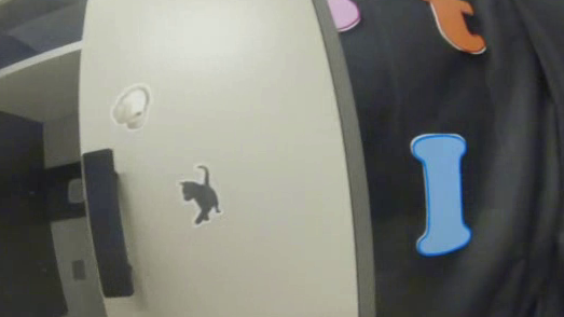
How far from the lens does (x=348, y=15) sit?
2.373ft

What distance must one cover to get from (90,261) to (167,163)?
1.284 ft

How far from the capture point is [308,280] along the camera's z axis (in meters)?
0.278

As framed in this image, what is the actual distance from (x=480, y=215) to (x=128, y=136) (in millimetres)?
711

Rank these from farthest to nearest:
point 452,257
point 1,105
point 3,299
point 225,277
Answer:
point 452,257
point 1,105
point 3,299
point 225,277

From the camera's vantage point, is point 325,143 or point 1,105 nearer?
point 325,143

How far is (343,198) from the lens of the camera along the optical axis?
29.4 centimetres

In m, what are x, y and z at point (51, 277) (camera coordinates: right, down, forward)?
(-0.413, 0.216, 0.476)

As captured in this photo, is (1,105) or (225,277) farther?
(1,105)

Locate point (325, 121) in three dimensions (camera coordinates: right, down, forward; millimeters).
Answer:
(38, -39, 305)

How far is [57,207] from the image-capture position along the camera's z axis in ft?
1.759

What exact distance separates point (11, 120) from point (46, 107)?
70 mm

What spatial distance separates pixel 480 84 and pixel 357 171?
24.77 inches

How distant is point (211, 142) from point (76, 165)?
0.404 m

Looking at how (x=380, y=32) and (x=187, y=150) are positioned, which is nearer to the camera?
(x=187, y=150)

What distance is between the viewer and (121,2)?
12.58 inches

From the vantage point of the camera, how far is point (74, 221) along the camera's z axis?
0.533 meters

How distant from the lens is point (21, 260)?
0.407 meters

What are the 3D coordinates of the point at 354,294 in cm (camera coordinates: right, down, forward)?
(6.7, 13.4, 27.8)

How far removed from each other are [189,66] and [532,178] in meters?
0.772

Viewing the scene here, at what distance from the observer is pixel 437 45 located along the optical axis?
2.374ft

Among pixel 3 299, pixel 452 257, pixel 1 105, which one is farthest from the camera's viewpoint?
pixel 452 257

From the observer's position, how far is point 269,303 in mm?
272
